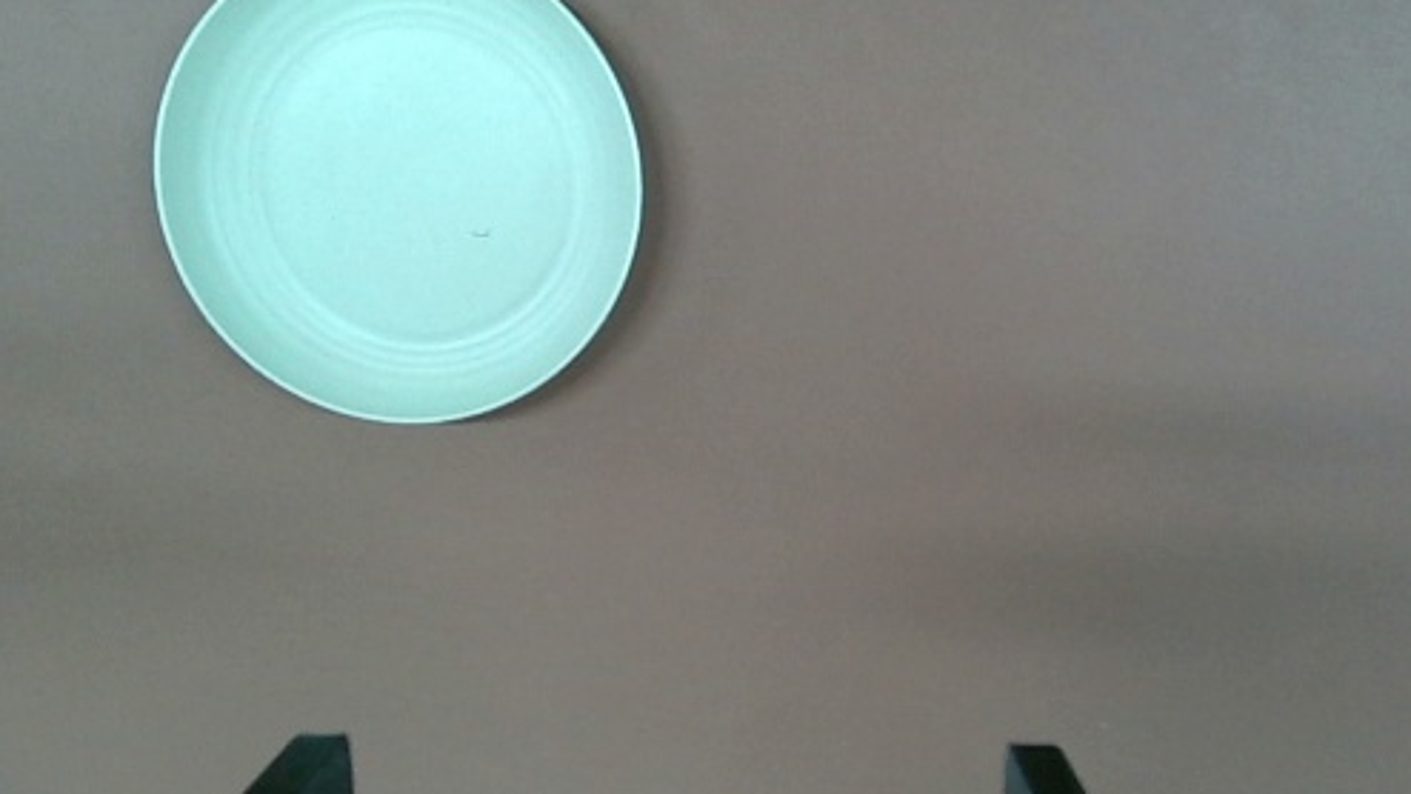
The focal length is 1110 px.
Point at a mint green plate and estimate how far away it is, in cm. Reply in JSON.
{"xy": [401, 155], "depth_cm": 53.1}
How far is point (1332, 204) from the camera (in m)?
0.54
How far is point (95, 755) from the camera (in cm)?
59.3
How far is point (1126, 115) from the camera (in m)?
0.53
